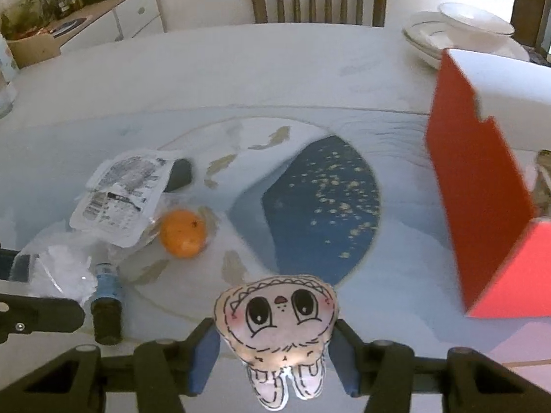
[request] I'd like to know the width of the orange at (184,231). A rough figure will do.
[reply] Roughly 4 centimetres.
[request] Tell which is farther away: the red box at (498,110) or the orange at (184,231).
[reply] The red box.
